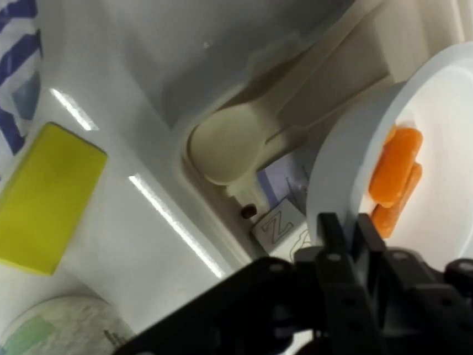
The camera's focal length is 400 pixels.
[request] Turning the picture 90 degrees anticlockwise into portrait, which half would hold the yellow block at (x=40, y=199), the top or bottom?
(A) top
(B) bottom
[reply] B
[request] On a centred gripper, which side is a bumper pad against the yellow block at (x=40, y=199) least needed, right or left?
(A) right
(B) left
[reply] A
[request] Which is safer from a crop that removes the bottom part of the photo, the small cube at (x=277, y=228) or the pale spoon at (x=227, y=143)?
(A) the small cube
(B) the pale spoon
[reply] B
